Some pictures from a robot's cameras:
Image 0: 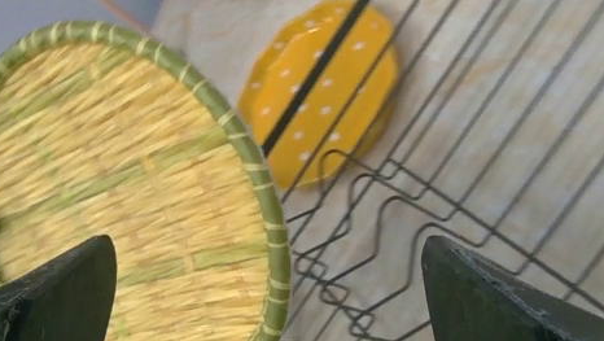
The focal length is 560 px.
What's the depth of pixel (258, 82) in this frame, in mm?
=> 594 mm
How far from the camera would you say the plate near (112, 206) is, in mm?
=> 243 mm
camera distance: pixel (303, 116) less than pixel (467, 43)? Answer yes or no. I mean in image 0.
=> No
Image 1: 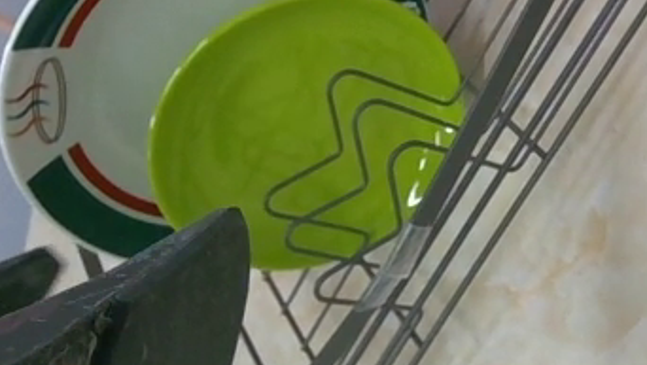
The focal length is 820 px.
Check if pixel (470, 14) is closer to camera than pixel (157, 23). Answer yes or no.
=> No
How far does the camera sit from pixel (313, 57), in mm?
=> 371 mm
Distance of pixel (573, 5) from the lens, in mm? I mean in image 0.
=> 401 mm
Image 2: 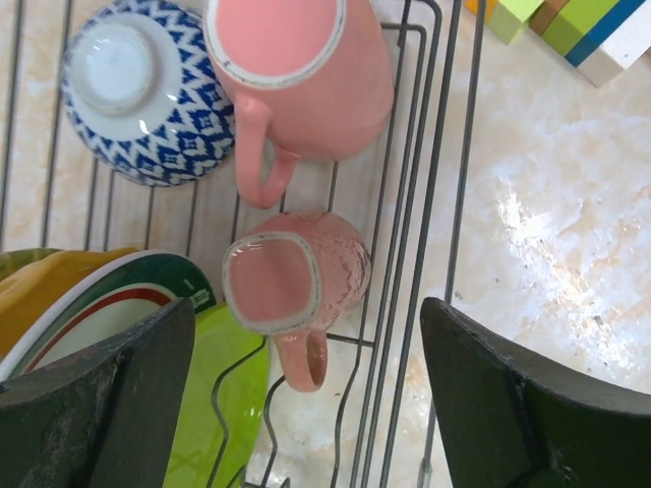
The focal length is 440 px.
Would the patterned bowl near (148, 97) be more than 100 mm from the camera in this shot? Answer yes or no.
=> Yes
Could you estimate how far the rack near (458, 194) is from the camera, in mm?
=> 282 mm
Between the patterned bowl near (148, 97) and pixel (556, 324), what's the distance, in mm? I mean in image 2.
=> 274 mm
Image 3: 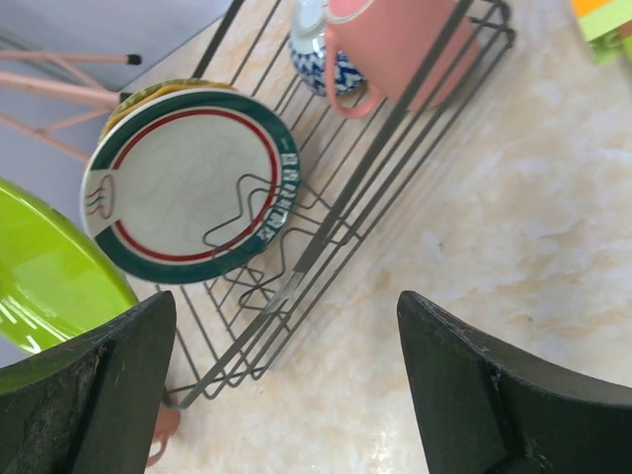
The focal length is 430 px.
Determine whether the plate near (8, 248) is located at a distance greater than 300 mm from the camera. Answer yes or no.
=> No
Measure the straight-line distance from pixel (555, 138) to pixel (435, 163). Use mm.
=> 89 mm
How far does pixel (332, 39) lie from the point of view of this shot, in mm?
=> 301 mm
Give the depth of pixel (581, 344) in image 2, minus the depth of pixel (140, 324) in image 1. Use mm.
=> 164 mm
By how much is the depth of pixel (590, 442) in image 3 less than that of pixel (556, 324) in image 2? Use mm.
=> 219 mm
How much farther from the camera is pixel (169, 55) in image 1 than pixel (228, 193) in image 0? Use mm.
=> 171 mm
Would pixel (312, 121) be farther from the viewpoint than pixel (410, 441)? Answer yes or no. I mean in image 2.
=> No
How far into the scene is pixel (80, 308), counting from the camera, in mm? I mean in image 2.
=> 174 mm
